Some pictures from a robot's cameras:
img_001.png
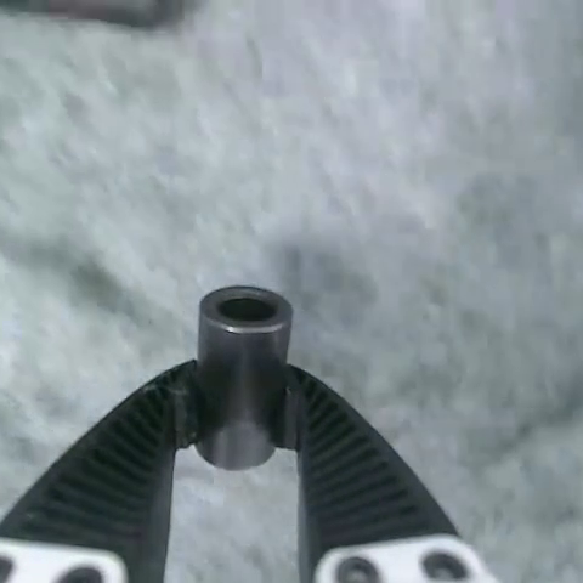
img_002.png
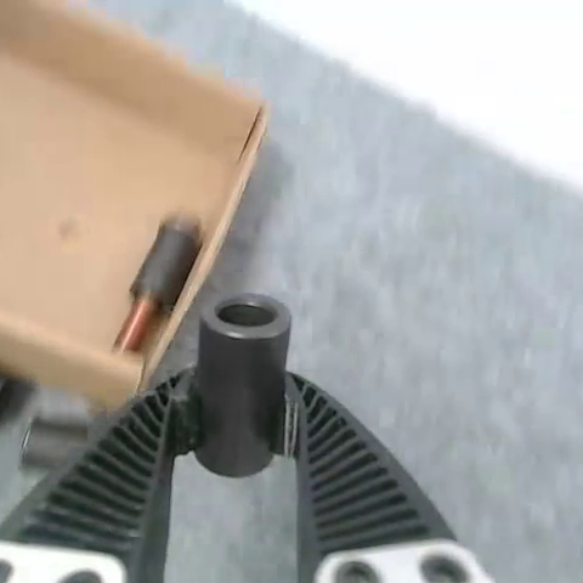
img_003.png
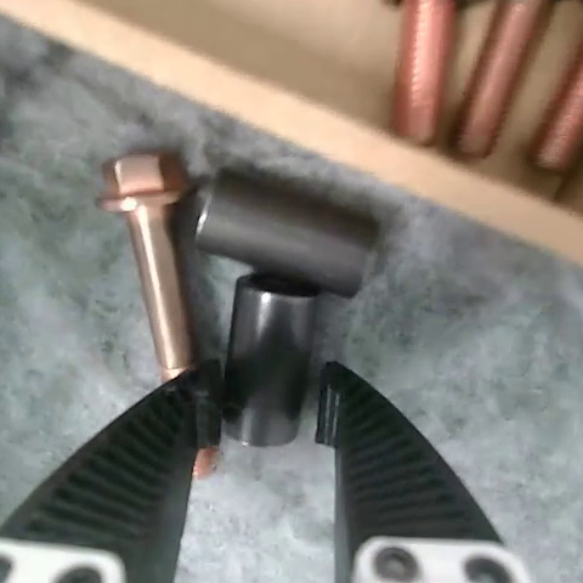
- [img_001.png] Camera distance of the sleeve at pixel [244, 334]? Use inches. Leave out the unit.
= 4
